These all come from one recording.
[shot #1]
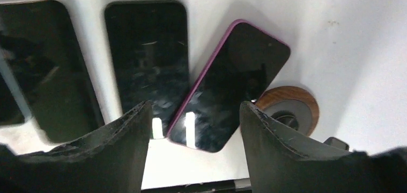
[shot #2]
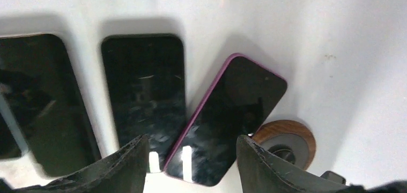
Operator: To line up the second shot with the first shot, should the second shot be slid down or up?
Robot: Up.
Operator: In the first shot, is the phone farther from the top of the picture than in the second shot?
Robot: No.
